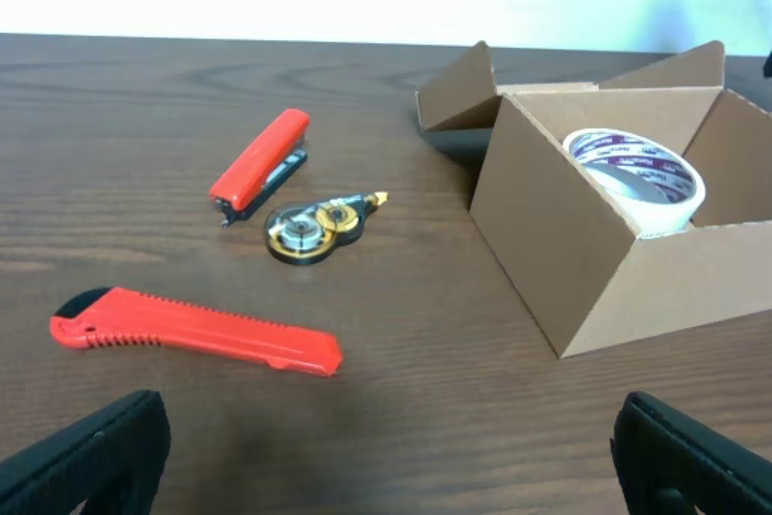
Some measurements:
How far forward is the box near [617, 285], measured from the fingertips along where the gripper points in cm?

13.7 cm in the pointing direction.

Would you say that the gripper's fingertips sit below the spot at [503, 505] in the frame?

No.

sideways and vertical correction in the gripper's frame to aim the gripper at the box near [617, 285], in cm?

You'd move 11.5 cm to the right and 5.1 cm down.

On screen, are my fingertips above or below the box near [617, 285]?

The fingertips appear below the box near [617, 285] in the photo.

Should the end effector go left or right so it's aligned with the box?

Pretty sure it's right.

